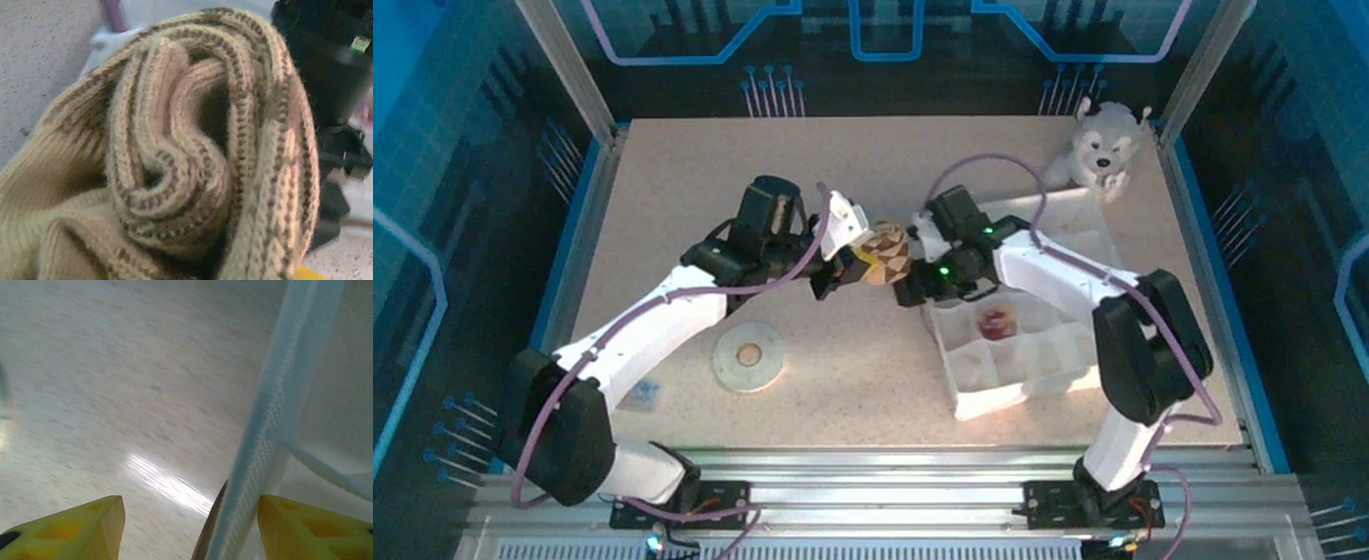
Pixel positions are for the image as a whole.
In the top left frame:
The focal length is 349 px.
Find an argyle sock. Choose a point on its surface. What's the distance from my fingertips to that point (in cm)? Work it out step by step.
Where the fingertips would meet: at (220, 271), depth ≈ 9.3 cm
Argyle sock: at (171, 189), depth ≈ 5.6 cm
Forward = object depth - fingertip depth = 5.6 - 9.3 = -3.7 cm
Right of the fingertips ≈ -0.8 cm
Down from the fingertips ≈ -2.7 cm
Straight-line distance = sqrt(forward^2 + right^2 + down^2) = sqrt((-3.7)^2 + (-0.8)^2 + (-2.7)^2) = 4.6 cm
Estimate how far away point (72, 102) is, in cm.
6.7
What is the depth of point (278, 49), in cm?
6.2
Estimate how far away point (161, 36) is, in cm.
6.7
